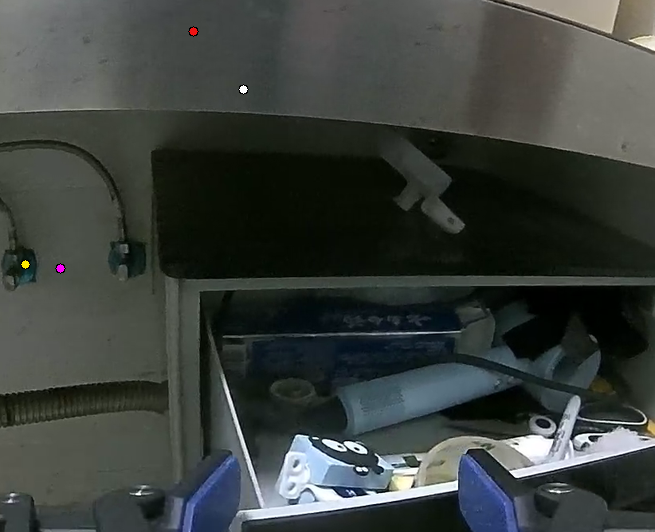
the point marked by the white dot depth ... 25 centimeters
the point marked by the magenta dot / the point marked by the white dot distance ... 61 centimeters
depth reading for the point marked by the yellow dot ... 73 centimeters
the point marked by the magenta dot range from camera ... 77 centimeters
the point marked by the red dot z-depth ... 24 centimeters
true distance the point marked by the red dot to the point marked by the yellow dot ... 61 centimeters
